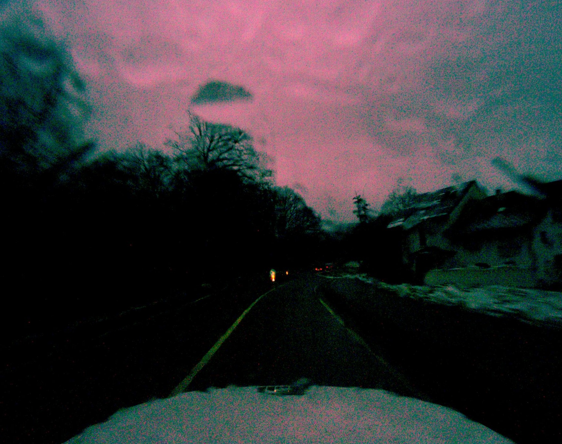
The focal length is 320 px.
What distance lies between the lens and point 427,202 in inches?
1571

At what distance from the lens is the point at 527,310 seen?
841 cm

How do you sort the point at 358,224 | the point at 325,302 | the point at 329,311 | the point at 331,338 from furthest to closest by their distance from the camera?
the point at 358,224 → the point at 325,302 → the point at 329,311 → the point at 331,338

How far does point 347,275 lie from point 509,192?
68.0ft

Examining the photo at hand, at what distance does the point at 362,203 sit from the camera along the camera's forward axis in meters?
59.3

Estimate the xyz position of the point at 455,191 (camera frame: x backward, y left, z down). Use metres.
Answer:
(-38.24, -20.95, -3.40)

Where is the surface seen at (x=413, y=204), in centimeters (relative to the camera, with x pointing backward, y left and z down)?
(-4147, -1740, -203)

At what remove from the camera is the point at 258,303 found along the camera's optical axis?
13.6 m

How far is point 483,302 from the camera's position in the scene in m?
10.2

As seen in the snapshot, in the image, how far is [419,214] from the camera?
38.2 meters

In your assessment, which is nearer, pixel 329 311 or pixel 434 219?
pixel 329 311

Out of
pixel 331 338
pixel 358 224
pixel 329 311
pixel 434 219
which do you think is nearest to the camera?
pixel 331 338

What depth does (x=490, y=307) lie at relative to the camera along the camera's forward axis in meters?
9.12

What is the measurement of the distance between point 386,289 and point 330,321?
29.9 ft

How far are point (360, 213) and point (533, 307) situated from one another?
52293 mm

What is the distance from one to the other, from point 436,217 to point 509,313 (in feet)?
96.7

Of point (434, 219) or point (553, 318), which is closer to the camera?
point (553, 318)

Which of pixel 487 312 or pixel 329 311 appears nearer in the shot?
pixel 487 312

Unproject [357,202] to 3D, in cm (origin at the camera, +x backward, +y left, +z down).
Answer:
(-5923, -1468, -331)

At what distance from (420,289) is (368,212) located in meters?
46.1

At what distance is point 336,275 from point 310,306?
39.7 metres

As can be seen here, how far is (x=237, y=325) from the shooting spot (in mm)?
8248

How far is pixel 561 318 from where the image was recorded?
7.22 metres
